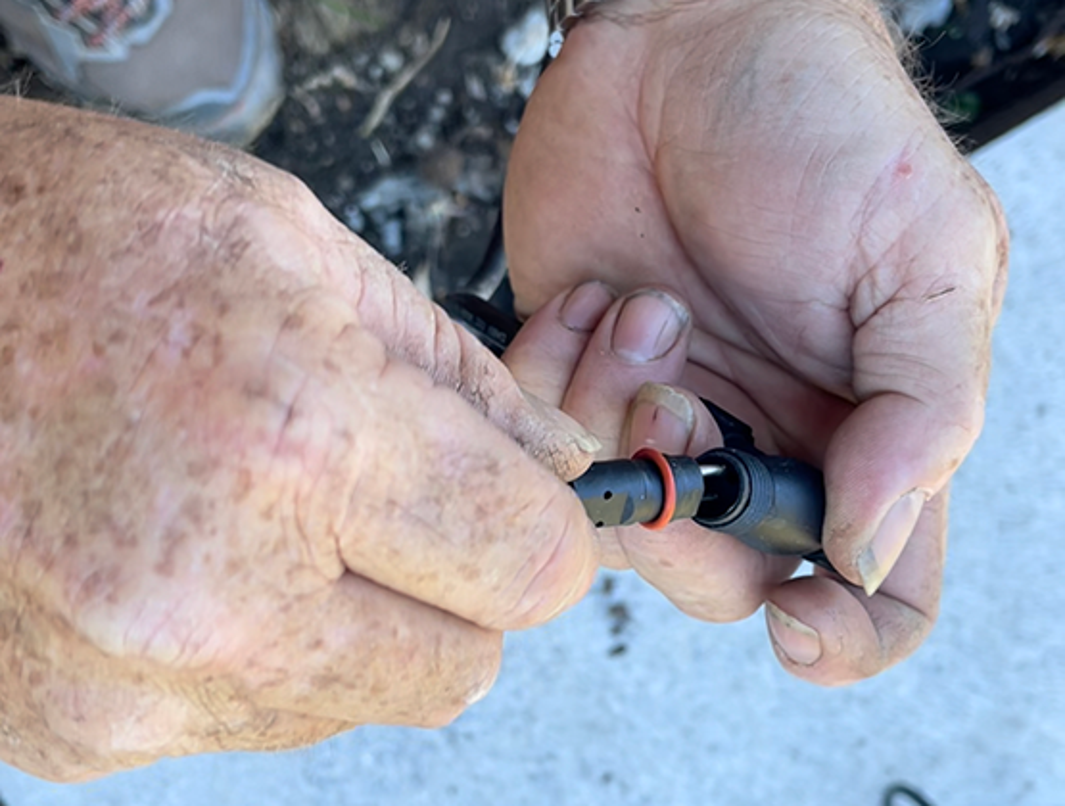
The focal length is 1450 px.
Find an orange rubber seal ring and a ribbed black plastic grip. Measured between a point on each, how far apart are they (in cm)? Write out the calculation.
Orange rubber seal ring: at (666, 486), depth ≈ 27.4 cm
Ribbed black plastic grip: at (766, 501), depth ≈ 29.5 cm
Gap across the image ≈ 2.2 cm
Depth gap = 29.5 − 27.4 = 2.1 cm
Straight-line distance = √(gap across the image² + depth gap²) = √(2.2² + 2.1²) = 3.0 cm
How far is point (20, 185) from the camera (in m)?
0.232
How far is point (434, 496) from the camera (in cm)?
23.1
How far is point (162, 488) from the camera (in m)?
0.219
